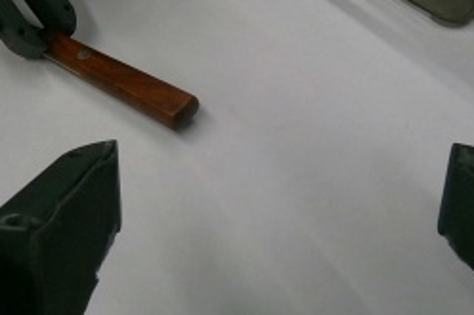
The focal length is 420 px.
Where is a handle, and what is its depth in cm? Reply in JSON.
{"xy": [163, 102], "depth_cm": 16.7}
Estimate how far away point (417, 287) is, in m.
0.127
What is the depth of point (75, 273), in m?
0.072
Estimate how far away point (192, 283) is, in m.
0.132
